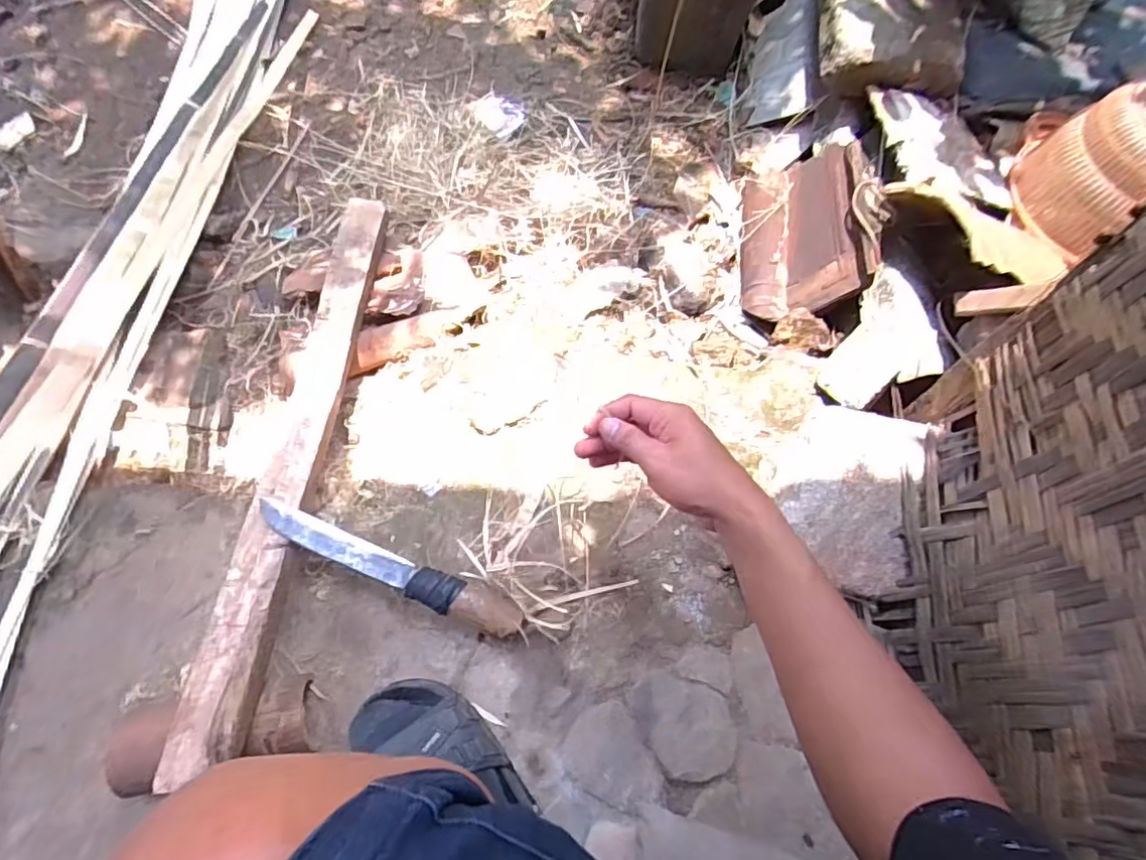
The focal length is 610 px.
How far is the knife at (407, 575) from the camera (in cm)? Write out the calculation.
Opposite edges: (261, 515), (524, 620)
Actual size across the line of sight ≈ 30.6 cm
Size in pixels = √((524 - 261)² + (620 - 515)²) = 283 px
Depth = focal length · actual size / size in pixels = 610 · 30.6 / 283 = 66.0 cm
